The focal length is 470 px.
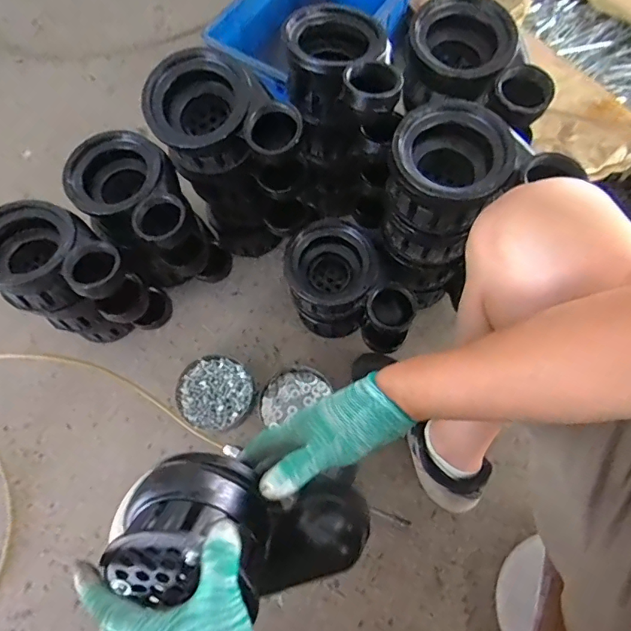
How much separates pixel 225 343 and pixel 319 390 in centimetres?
19.5

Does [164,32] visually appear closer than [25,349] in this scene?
No

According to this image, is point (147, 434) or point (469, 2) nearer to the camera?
point (469, 2)

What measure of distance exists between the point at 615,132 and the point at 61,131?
45.88 inches

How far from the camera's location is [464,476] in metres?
0.67

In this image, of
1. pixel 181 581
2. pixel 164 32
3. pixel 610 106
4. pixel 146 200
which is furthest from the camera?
pixel 164 32

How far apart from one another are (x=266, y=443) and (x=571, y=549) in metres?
0.31

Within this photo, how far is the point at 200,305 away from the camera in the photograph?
893 mm

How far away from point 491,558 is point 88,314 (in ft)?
2.45

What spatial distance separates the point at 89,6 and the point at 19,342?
0.85m

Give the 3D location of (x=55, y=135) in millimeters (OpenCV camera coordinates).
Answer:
(-587, -406, 1054)

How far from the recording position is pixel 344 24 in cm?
67.2

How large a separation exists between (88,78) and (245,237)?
611 millimetres

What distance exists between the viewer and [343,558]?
0.41 metres

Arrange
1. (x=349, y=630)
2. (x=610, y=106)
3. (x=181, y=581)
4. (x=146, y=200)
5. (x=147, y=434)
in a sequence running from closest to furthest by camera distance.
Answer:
(x=181, y=581)
(x=146, y=200)
(x=349, y=630)
(x=147, y=434)
(x=610, y=106)

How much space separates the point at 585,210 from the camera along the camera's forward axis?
1.334ft

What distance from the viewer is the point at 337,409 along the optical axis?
40.7 cm

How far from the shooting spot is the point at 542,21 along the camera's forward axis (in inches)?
39.45

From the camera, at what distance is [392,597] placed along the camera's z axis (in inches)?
28.14

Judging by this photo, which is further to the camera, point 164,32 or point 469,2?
point 164,32

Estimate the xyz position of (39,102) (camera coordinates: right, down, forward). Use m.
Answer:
(-0.628, -0.485, 1.062)

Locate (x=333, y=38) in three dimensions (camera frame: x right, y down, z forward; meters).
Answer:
(0.026, -0.412, 0.693)

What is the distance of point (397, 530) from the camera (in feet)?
2.44
